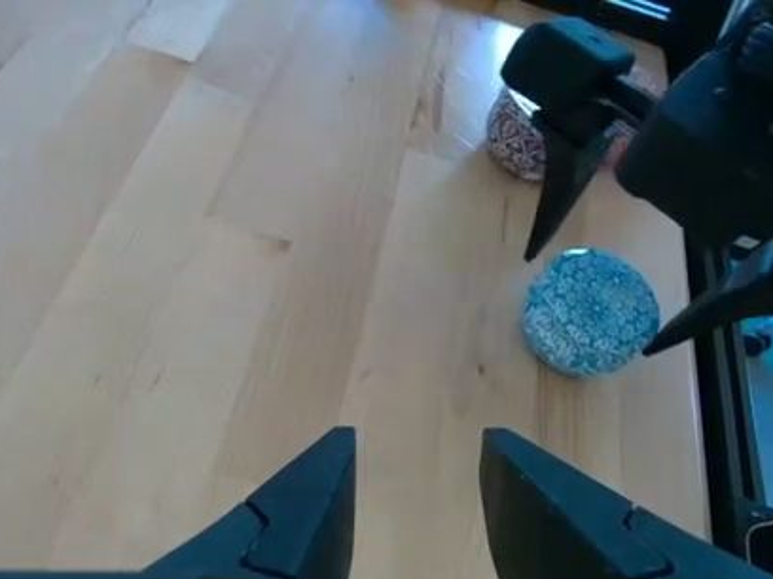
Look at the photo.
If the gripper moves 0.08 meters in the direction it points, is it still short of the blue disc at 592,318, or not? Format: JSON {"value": true}
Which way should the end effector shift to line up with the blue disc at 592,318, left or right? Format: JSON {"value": "right"}
